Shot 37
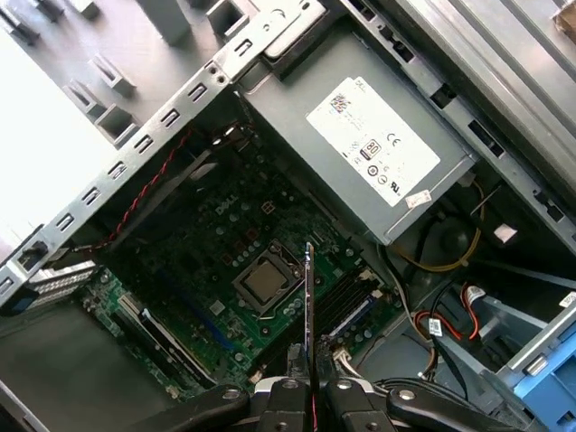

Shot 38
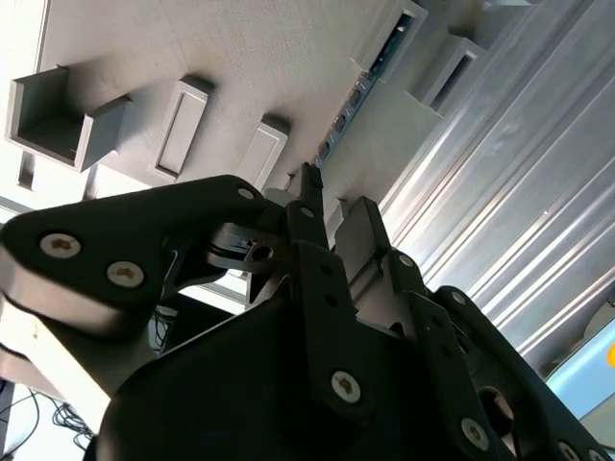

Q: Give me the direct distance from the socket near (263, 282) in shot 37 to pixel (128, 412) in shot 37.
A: About 16.6 centimetres, straight-line.
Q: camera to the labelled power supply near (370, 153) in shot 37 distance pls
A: I'd estimate 22.3 centimetres.
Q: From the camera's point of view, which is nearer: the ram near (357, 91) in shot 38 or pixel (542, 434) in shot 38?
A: Looks like pixel (542, 434) in shot 38.
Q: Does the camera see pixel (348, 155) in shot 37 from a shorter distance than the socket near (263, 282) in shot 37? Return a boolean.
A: True
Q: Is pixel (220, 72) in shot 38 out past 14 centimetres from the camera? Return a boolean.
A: True
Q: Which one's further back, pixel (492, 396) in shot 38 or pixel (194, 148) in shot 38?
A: Pixel (194, 148) in shot 38, I'd say.
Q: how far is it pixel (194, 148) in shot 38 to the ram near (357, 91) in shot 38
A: About 10.0 centimetres, straight-line.
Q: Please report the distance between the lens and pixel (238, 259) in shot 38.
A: Somewhere near 11.0 centimetres.
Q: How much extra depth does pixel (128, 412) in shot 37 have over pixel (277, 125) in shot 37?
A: My estimate is 8.9 centimetres.
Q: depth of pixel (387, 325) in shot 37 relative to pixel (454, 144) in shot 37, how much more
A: About 14.9 centimetres.
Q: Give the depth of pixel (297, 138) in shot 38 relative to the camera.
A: Somewhere near 22.3 centimetres.
